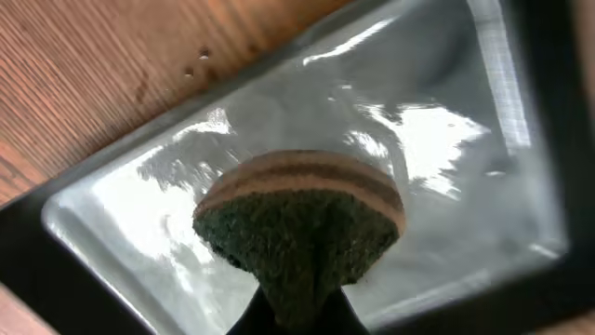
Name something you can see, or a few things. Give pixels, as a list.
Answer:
- black tray (186, 214)
- sponge (299, 228)

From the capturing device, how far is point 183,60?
0.15 m

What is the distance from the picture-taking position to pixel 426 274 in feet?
0.60

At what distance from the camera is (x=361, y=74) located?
5.58 inches

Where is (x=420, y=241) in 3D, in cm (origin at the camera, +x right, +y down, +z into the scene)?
(7.1, 4.2, 17.5)

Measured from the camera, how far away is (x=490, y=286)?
0.18 meters

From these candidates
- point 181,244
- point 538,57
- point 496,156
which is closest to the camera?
point 538,57

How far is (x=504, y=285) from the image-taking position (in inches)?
7.08

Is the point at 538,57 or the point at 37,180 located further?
the point at 37,180

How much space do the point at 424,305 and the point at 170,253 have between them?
0.16 meters

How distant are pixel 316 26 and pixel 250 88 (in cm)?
4.2

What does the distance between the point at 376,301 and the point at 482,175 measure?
99mm

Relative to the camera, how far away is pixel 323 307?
0.210 ft

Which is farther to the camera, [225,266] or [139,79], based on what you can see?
[225,266]

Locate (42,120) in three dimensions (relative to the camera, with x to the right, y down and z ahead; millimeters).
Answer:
(-135, -25, 158)

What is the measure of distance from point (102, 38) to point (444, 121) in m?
0.17

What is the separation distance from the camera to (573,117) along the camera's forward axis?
5.48 inches

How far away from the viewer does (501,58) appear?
136 mm
